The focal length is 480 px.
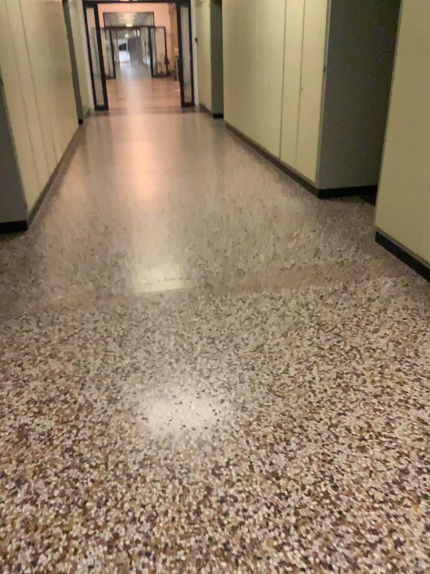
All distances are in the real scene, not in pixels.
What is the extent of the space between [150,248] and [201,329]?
122 cm

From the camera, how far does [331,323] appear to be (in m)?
2.60

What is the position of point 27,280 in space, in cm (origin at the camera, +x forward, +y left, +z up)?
(316, 124, 0)

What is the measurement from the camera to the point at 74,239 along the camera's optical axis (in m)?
3.84

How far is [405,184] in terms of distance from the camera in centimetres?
307

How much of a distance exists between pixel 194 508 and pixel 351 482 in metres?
0.55

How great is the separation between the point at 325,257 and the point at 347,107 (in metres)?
1.74

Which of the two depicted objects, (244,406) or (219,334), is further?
(219,334)

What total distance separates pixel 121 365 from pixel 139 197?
9.15 feet

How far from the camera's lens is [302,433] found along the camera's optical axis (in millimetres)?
1870

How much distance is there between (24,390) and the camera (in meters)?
2.13

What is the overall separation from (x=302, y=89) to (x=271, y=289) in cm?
270

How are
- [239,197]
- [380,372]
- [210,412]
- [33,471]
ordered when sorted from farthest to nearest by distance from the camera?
[239,197] > [380,372] > [210,412] > [33,471]

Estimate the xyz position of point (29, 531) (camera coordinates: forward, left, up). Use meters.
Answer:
(1.51, 0.58, -0.79)

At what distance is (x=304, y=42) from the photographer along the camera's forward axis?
466cm

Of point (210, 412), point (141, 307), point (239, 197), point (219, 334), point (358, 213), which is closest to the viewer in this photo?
point (210, 412)

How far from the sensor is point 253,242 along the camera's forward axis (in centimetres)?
369

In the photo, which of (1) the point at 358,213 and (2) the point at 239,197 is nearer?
(1) the point at 358,213

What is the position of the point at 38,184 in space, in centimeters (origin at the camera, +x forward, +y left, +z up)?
(468, 173, 95)

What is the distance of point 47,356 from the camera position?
7.75 feet

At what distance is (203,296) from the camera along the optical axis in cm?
292

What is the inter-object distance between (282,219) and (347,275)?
3.85 ft
